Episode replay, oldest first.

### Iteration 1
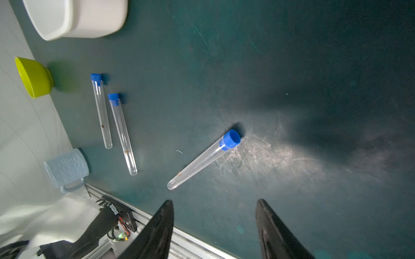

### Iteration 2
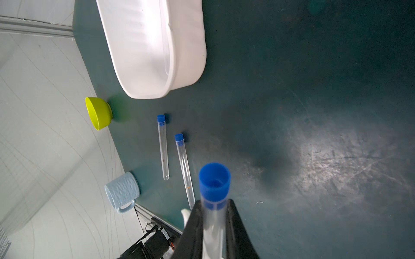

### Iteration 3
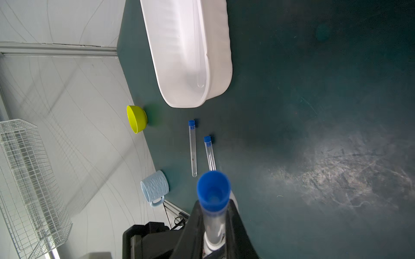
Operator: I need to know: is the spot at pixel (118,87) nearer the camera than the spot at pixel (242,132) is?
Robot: No
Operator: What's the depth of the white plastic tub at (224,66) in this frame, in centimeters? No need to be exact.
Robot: Approximately 22 centimetres
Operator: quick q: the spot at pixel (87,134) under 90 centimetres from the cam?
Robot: Yes
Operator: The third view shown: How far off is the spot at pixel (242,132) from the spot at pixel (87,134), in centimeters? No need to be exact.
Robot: Approximately 68 centimetres
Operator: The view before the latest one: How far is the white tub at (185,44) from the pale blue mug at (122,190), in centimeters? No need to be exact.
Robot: Approximately 55 centimetres
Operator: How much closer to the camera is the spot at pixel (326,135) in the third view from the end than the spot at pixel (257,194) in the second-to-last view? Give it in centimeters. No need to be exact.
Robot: 9 centimetres
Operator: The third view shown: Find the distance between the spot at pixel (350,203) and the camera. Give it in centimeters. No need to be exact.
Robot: Approximately 16 centimetres
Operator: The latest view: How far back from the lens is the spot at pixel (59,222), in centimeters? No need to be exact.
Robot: Approximately 52 centimetres
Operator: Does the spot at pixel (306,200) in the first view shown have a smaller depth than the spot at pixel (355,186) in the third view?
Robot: Yes
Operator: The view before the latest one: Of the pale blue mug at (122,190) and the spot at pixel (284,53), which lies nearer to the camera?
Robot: The spot at pixel (284,53)
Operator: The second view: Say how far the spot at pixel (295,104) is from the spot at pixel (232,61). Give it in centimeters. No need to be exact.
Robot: Approximately 8 centimetres
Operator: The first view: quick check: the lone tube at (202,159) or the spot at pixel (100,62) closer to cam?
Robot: The lone tube at (202,159)
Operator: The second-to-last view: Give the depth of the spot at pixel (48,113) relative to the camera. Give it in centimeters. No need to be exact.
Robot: Approximately 52 centimetres
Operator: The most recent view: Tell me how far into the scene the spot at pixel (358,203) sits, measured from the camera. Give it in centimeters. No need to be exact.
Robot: Approximately 16 centimetres
